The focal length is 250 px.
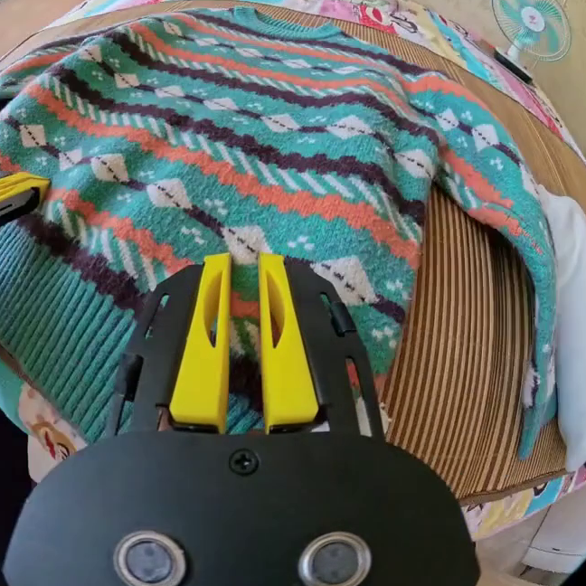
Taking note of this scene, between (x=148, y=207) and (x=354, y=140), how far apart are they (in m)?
0.197

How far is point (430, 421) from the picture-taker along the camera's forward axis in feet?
0.667

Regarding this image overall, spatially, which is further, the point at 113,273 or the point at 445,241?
the point at 445,241

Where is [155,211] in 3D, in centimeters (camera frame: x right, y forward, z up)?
(-10.6, 17.2, 6.3)

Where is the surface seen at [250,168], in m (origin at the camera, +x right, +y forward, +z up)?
(-0.034, 0.204, 0.109)

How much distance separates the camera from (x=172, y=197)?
0.583 ft

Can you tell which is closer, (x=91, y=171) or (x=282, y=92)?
(x=91, y=171)

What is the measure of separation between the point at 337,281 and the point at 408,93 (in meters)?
0.318

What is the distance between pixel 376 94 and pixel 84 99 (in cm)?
36.6

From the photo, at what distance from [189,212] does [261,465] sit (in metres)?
0.180

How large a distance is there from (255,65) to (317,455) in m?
0.415

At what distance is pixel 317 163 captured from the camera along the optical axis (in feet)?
0.702

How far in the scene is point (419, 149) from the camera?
0.223m

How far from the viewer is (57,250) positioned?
0.506 feet

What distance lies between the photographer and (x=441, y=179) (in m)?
0.265

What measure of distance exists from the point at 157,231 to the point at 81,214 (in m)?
0.081

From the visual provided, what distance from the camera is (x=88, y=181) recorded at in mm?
163

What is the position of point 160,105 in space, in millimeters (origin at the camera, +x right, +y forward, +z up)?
(-146, 217, 218)

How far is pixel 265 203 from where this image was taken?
0.648 feet

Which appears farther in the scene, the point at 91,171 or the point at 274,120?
the point at 274,120

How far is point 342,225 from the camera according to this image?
194 millimetres
